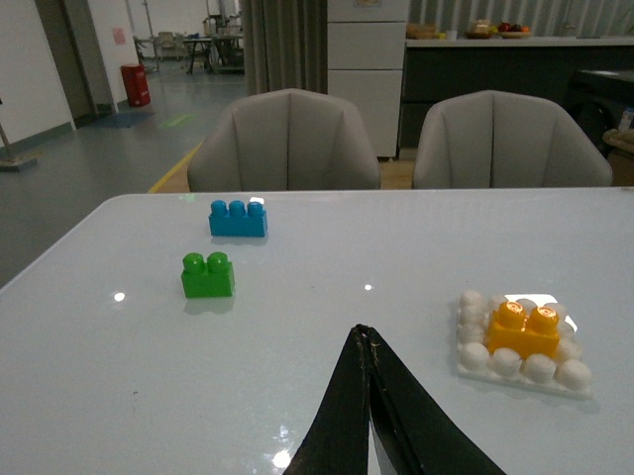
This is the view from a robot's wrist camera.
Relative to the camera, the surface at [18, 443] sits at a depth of 0.360m.
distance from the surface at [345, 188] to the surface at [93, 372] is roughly 0.678m
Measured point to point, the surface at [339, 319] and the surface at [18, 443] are 0.345m apart.
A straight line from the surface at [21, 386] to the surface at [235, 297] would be 0.251m long.
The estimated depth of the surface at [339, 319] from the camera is 0.503m.
